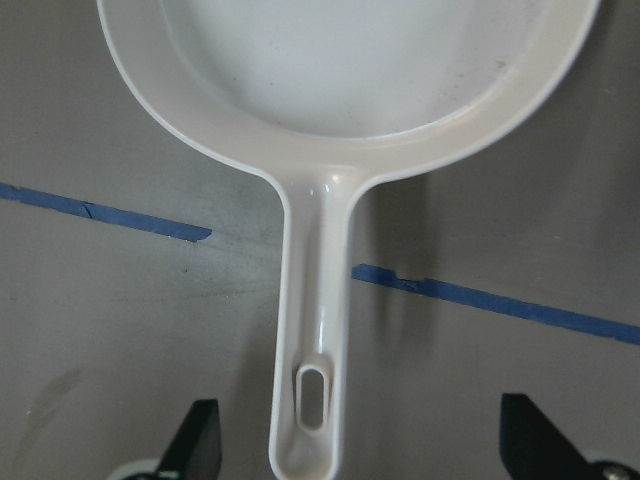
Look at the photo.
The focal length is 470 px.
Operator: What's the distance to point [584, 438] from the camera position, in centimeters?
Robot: 23.2
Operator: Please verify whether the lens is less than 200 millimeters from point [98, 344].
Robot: Nope
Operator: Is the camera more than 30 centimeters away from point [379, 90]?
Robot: Nope
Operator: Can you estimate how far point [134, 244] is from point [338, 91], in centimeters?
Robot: 13.4
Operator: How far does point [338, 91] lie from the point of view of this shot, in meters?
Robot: 0.211
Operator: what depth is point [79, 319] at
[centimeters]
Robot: 26.7
